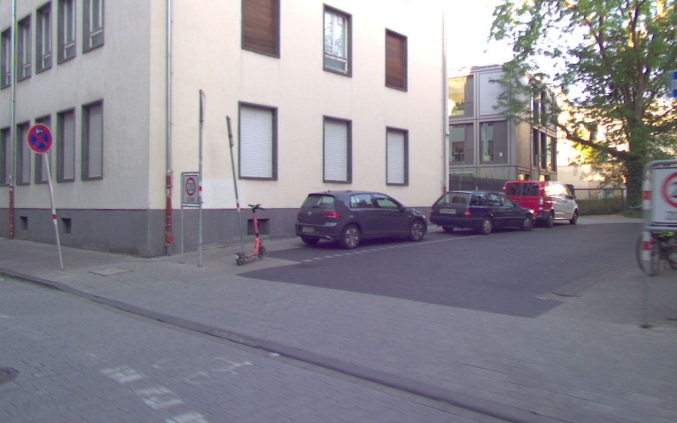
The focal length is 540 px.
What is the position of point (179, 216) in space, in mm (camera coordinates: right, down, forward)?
(-3836, 104, 13342)

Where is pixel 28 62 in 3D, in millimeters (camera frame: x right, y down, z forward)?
(-10818, -5072, 19325)

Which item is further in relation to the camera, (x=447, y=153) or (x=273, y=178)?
(x=447, y=153)

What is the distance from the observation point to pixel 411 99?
20284 millimetres

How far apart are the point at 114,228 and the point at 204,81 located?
14.0 ft

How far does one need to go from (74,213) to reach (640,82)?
112 ft

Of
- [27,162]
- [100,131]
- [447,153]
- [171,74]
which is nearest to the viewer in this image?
[171,74]

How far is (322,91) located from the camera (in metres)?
16.8

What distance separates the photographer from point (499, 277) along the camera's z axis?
29.5ft

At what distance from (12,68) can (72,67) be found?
261 inches

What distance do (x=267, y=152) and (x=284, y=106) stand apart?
1.44 m

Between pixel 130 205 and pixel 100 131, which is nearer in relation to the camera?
pixel 130 205

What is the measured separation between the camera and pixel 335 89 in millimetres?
17260

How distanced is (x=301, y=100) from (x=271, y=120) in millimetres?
1261

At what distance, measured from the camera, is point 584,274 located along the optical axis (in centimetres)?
899

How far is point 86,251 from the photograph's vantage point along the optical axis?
15.1m

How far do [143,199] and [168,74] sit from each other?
2.95 metres

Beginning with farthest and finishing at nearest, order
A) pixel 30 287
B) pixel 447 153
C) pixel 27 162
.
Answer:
pixel 447 153 > pixel 27 162 > pixel 30 287

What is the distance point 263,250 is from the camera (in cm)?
1222

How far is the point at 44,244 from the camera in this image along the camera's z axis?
684 inches

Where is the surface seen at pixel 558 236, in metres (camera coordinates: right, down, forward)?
(7.20, 0.80, 17.21)

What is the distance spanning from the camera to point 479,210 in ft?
56.6

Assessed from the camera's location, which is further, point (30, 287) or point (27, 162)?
point (27, 162)
